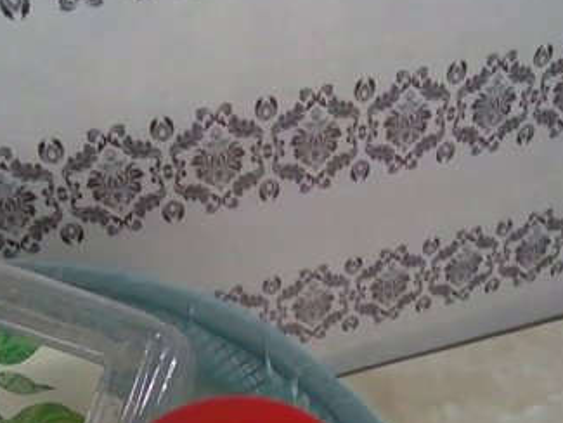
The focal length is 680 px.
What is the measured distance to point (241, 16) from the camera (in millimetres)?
348

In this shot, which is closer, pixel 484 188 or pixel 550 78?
pixel 550 78

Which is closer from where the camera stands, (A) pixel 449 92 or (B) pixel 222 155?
(B) pixel 222 155

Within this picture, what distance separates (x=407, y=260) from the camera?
49.4 cm

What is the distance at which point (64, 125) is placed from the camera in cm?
34.7

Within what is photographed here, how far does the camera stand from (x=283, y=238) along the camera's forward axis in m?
0.442

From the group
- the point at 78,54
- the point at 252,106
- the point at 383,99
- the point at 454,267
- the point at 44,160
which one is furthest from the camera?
the point at 454,267

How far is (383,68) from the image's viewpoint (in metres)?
0.396

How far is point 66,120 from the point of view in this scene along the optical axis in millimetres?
345

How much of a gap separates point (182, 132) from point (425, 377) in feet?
0.906

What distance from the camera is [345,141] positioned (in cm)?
41.6

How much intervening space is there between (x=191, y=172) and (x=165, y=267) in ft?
0.225

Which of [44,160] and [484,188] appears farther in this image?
[484,188]

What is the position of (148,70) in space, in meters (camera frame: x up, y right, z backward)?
(0.072, -0.068, -0.346)

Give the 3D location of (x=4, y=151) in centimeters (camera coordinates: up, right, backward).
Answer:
(3.1, -14.3, -34.2)

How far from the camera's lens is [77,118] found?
34.7 cm

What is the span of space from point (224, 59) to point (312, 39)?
1.95 inches

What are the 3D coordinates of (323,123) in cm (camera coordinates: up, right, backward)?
(5.1, 2.4, -40.3)

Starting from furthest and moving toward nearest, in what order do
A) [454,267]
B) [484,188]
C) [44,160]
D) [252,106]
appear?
[454,267], [484,188], [252,106], [44,160]

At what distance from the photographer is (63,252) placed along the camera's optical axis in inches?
15.30

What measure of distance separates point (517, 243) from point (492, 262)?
23mm

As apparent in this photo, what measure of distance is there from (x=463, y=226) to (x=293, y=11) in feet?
0.708

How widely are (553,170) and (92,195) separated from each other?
31.9cm
